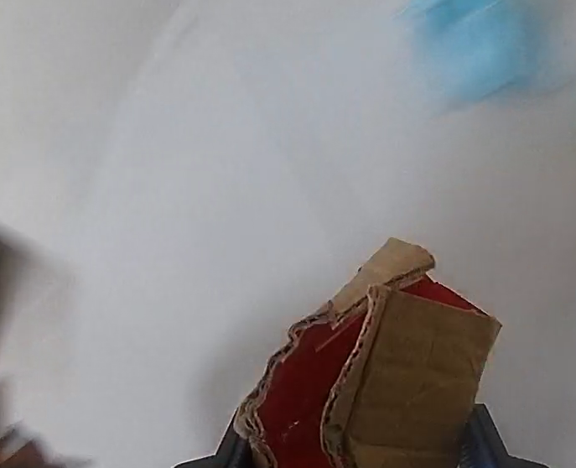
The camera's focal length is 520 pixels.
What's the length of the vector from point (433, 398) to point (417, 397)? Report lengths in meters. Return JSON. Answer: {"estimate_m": 0.004}
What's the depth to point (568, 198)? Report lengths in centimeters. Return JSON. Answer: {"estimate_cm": 22.6}
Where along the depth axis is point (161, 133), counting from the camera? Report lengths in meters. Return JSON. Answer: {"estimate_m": 0.437}
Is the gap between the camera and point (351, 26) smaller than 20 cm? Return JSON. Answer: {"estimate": false}
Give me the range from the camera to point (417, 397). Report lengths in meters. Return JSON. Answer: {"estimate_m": 0.100}
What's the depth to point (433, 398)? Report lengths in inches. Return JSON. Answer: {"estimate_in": 4.0}
